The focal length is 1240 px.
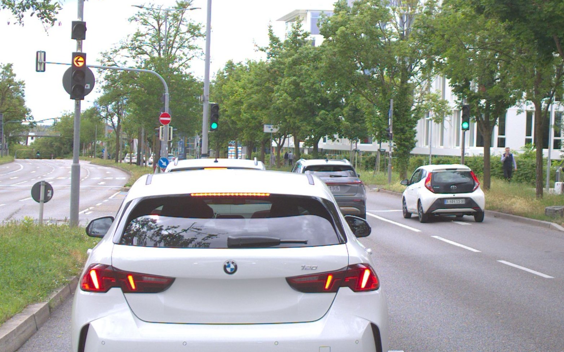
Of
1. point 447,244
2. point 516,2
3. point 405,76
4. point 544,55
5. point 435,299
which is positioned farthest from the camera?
point 405,76

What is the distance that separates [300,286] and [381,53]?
58493mm

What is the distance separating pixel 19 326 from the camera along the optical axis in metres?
10.4

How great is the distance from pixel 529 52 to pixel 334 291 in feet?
113

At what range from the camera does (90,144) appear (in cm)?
2267

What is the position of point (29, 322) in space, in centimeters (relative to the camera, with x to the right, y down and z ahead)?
(-219, 126, 1070)

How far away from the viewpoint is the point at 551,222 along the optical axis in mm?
29210

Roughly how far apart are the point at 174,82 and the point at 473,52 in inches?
1166

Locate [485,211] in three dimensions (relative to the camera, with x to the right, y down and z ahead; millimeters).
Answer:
(4939, 844, 30183)

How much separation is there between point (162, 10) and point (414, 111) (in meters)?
21.1

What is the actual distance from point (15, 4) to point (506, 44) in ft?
83.9

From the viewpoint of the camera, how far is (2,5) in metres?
16.5

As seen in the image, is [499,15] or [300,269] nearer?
[300,269]

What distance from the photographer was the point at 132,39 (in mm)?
78700

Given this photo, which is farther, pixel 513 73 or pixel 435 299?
pixel 513 73

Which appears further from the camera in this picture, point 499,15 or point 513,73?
point 513,73

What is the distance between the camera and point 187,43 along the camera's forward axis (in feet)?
250

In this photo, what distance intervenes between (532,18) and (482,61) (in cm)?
422

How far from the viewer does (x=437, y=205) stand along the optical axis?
3015 centimetres

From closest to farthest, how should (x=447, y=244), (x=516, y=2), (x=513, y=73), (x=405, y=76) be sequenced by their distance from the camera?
(x=447, y=244), (x=516, y=2), (x=513, y=73), (x=405, y=76)

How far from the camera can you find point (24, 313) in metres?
10.9

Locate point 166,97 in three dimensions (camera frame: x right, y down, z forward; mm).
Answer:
(-5992, -4044, 64333)

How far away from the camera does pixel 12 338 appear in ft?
31.6
